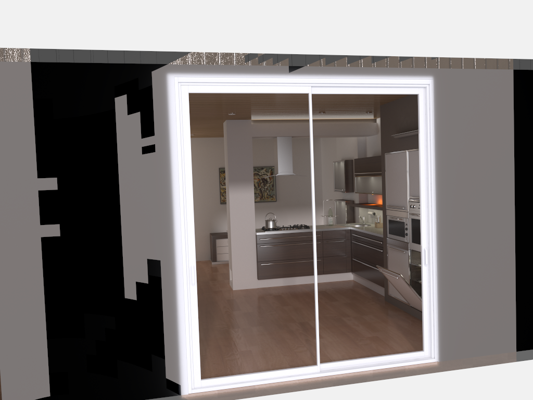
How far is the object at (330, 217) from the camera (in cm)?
799.2
